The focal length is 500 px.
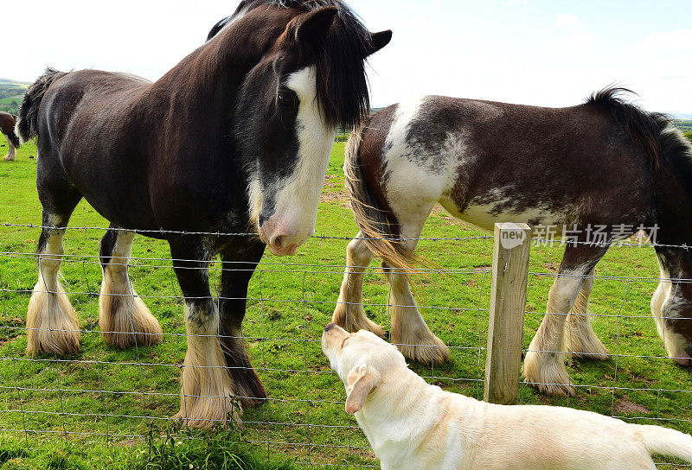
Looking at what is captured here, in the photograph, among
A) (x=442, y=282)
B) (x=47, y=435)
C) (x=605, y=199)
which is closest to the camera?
(x=47, y=435)

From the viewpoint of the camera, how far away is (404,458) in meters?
2.21

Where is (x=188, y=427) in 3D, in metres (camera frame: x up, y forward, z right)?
(-1.24, 3.24, -1.02)

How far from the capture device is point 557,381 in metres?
4.18

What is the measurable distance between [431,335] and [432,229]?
5414 millimetres

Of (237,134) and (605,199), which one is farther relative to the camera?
(605,199)

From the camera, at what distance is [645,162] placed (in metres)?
4.14

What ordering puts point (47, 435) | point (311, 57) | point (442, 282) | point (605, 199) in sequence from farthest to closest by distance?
1. point (442, 282)
2. point (605, 199)
3. point (47, 435)
4. point (311, 57)

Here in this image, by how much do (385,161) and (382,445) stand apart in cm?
261

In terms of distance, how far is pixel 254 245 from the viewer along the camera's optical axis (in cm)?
353

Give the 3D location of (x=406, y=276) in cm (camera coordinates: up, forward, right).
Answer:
(-37, 446, 53)

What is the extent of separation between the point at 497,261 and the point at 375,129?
7.71 feet

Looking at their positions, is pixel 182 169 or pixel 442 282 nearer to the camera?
pixel 182 169

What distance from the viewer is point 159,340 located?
4.85 m

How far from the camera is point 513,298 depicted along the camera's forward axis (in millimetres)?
2447

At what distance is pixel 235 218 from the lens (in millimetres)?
3193

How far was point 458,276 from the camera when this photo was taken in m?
6.93

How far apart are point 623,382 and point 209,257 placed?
372 centimetres

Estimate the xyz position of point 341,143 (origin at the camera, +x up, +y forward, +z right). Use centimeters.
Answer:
(428, 2364, -22)

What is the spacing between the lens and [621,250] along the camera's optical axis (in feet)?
28.5

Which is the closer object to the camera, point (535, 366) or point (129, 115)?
point (129, 115)

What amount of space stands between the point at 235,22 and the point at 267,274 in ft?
13.8

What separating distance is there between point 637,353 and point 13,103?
65682mm
